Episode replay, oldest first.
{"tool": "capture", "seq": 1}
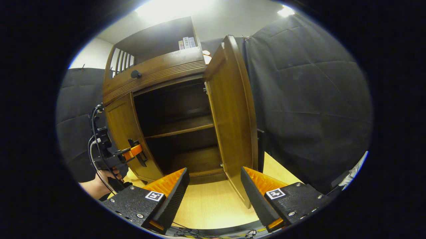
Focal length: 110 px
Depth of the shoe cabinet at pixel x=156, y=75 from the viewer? 33.8 centimetres
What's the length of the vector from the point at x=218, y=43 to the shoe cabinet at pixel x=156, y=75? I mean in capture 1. 106.9 centimetres
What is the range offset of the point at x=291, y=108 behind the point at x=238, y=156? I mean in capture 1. 38.6 centimetres
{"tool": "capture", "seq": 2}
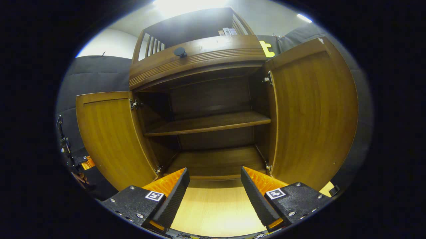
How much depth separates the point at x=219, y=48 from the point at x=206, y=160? 34.4 centimetres
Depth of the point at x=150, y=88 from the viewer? 39.4 centimetres
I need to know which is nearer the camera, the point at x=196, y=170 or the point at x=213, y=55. the point at x=213, y=55
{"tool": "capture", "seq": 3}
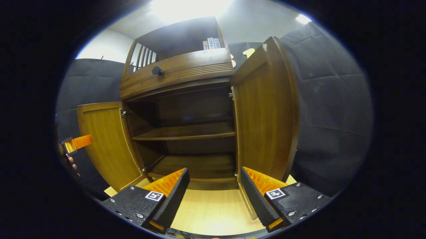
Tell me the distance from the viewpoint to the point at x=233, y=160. 65.3 centimetres
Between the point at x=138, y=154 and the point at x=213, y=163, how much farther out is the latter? 16.3 centimetres
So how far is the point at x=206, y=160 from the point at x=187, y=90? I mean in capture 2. 53.3 centimetres
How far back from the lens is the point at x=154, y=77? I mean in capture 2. 32.2 centimetres
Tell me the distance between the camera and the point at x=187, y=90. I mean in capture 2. 66.8 centimetres
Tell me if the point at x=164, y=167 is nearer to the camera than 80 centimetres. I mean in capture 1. yes
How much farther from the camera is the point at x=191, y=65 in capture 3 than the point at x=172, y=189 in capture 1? 25.3 centimetres
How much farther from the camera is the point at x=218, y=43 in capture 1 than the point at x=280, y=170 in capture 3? 81.4 centimetres
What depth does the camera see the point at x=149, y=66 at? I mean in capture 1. 32.8 centimetres
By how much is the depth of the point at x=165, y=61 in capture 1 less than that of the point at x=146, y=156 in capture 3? 22.7 centimetres
